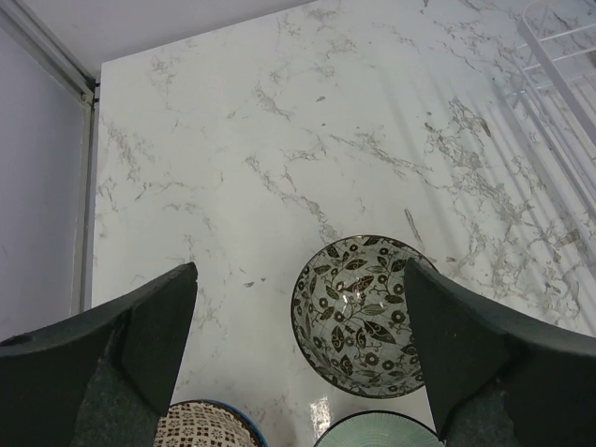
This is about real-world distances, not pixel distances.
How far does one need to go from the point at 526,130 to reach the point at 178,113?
40.3 centimetres

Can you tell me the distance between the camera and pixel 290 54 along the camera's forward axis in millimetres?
474

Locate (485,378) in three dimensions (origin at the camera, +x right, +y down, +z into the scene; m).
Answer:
(0.043, 0.035, 0.082)

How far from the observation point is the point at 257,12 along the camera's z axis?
0.513 m

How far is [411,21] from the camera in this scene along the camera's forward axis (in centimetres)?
46.2

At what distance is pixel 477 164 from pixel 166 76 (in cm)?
40.8

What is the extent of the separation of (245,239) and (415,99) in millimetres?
247

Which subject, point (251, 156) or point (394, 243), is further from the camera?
point (251, 156)

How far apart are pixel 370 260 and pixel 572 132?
26.0 centimetres

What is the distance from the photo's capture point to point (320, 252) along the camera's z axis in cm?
28.1

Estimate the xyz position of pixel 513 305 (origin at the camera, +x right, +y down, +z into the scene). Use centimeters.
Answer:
(18.8, 7.1, 31.5)

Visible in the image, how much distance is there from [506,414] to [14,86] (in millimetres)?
565

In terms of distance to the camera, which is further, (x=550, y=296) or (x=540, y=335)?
(x=550, y=296)

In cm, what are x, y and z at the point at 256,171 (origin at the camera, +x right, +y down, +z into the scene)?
(-4.7, -5.8, 41.4)

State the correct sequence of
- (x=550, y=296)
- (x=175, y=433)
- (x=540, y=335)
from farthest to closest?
(x=550, y=296), (x=175, y=433), (x=540, y=335)

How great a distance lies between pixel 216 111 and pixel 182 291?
1.218 feet

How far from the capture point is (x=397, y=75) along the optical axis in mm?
432

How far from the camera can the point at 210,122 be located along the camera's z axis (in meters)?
0.454

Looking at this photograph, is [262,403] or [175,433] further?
[262,403]

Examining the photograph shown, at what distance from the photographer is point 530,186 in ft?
1.158

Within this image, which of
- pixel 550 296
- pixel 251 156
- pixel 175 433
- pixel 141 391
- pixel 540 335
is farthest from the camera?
pixel 251 156

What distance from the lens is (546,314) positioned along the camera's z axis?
0.308 metres

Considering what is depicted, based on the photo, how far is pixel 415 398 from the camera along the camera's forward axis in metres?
0.301
